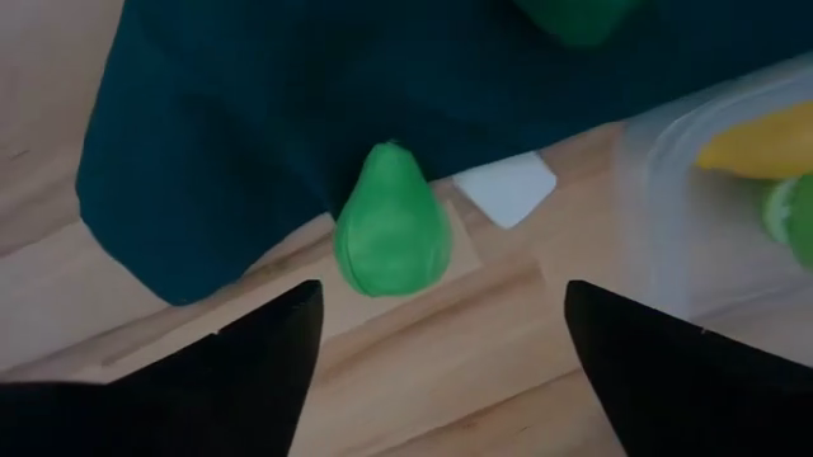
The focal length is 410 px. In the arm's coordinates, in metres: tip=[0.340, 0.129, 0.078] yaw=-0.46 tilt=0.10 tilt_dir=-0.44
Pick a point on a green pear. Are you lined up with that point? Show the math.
Green pear: pixel (389, 222)
Where the gripper would land: (423, 236)
Error right in the picture ≈ -0.013 m
Error up in the picture ≈ 0.006 m
Picture right, in the arm's axes = (cos(yaw), sin(yaw)) = (cos(-0.46), sin(-0.46)) = (0.896, -0.444)
Picture up, in the arm's axes = (-sin(yaw), cos(yaw)) = (0.444, 0.896)
Move = error right × picture right + error up × picture up = -0.013 × (0.896, -0.444) + 0.006 × (0.444, 0.896) = (-0.009, 0.011) m
New position = tip + move = (0.340, 0.129) + (-0.009, 0.011) = (0.331, 0.140) m
Distance to move = √((-0.009)² + 0.011²) = 0.014 m
Lined up (within 0.02 m)? 0.014 < 0.02, so yes
